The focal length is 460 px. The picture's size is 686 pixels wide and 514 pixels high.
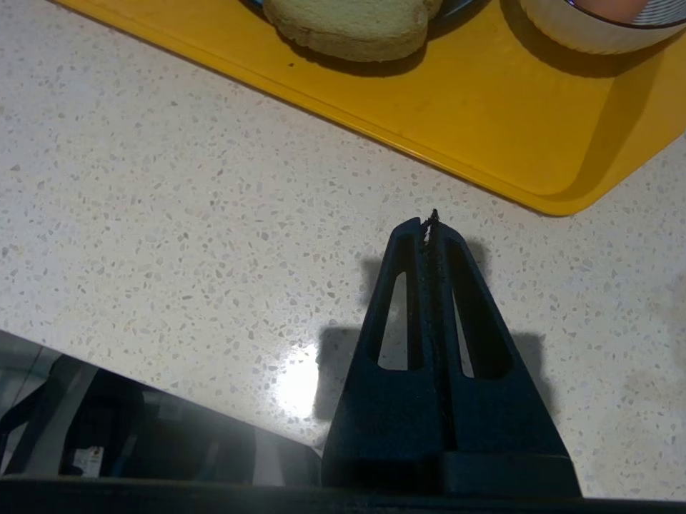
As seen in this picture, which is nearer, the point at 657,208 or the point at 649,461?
the point at 649,461

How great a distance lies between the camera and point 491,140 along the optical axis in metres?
0.257

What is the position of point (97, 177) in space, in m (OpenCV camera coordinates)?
(-0.138, -0.045, 0.271)

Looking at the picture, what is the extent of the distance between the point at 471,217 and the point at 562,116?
0.080 metres

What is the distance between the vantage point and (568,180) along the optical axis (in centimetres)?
24.8

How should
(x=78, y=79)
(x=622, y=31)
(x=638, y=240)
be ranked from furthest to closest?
(x=78, y=79) > (x=638, y=240) > (x=622, y=31)

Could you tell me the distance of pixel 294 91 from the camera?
0.267m

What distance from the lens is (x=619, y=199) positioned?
25.4cm

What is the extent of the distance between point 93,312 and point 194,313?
53mm

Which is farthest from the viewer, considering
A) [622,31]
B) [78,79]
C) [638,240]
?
[78,79]

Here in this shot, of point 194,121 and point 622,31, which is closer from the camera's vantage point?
point 622,31

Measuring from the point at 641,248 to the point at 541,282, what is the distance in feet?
0.205

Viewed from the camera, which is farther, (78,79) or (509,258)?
(78,79)

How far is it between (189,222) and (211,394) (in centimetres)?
9.5

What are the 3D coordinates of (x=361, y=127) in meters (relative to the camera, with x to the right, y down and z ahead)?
(0.011, -0.073, 0.259)

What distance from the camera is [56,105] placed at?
0.918 ft

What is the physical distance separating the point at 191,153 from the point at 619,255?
0.251m

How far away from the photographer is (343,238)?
10.16 inches

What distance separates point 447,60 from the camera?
267 millimetres

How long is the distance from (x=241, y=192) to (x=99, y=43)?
0.128 meters

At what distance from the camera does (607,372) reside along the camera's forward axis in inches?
9.29

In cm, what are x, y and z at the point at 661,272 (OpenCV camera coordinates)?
(18.0, 0.9, 24.5)

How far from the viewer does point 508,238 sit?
253 millimetres
